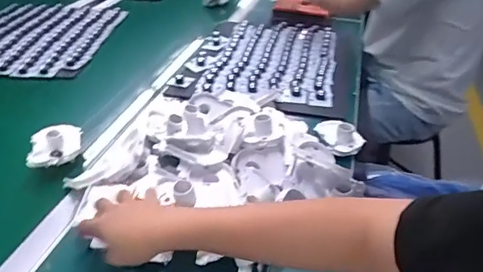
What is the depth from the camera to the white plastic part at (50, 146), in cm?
68.5
